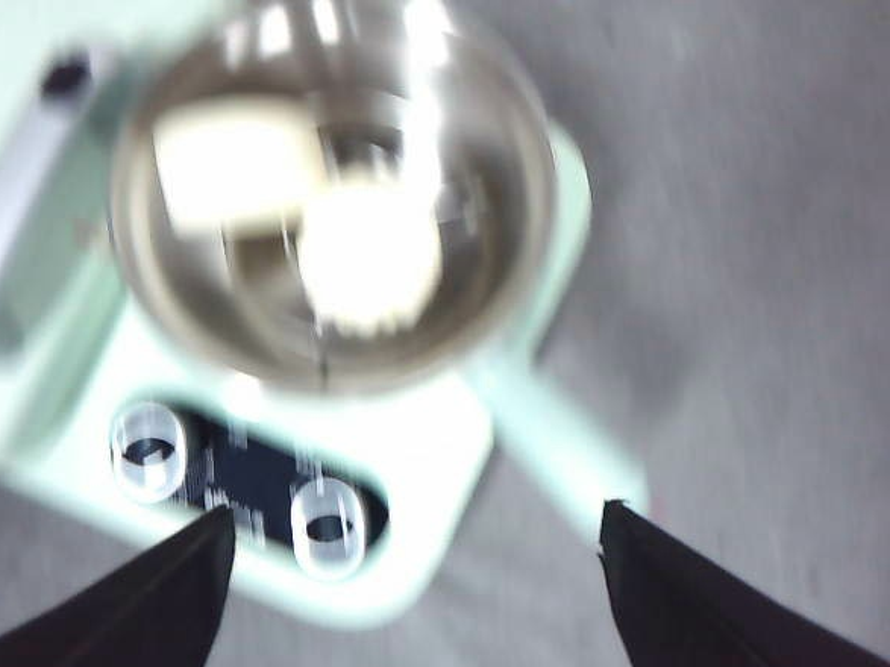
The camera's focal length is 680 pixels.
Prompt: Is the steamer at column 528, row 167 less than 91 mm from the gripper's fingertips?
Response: no

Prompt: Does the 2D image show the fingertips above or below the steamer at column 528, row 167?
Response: below

